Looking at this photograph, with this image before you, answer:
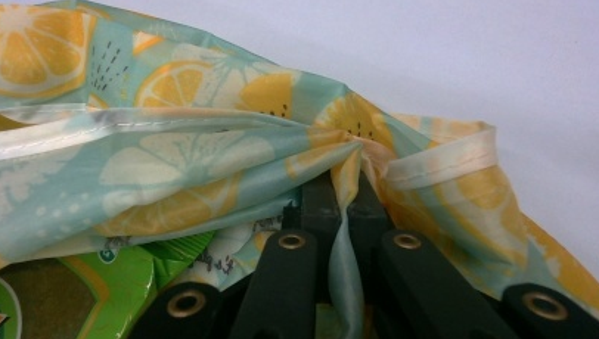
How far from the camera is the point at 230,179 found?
0.265ft

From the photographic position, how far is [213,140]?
0.266 ft

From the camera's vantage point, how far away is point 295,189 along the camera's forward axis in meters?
0.087

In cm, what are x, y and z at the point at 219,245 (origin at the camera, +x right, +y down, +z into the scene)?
(-2.3, 2.1, 9.1)

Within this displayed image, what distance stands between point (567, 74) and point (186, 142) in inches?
5.33

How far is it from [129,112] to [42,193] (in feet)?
0.088

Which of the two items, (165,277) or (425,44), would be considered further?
(425,44)

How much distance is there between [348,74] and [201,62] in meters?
0.064

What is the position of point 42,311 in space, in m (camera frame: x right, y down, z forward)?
(-0.065, 0.036, 0.081)

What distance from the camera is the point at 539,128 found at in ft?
0.364

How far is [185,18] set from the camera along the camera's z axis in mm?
168

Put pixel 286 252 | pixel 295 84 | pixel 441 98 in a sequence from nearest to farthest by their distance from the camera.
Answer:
pixel 286 252, pixel 295 84, pixel 441 98

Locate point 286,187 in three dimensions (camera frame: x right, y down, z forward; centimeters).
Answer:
(-0.3, 0.5, 8.5)

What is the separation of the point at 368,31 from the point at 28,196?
5.25 inches

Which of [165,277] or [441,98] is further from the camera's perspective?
[441,98]

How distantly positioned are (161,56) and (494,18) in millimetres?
131

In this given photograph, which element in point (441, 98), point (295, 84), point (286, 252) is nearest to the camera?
point (286, 252)

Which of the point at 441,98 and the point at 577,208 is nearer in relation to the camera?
the point at 577,208

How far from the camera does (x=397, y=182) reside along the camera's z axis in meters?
0.081

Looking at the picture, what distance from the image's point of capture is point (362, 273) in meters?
0.076

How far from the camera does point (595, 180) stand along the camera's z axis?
0.332ft

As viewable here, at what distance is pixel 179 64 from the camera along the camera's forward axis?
0.095 m

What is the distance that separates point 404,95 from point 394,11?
0.150ft
